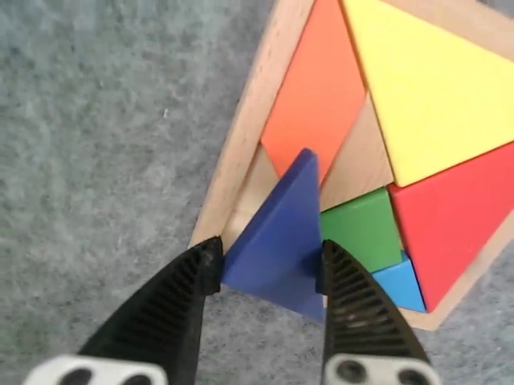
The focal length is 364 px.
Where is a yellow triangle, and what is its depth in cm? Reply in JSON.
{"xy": [430, 80], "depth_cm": 11.9}
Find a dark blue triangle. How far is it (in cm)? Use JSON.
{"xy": [281, 235], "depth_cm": 11.5}
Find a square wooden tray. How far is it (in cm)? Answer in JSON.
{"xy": [242, 120], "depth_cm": 11.7}
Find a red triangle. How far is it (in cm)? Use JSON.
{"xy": [449, 211], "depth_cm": 14.6}
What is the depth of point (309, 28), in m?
0.105
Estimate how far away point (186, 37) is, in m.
0.107
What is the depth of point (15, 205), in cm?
12.8
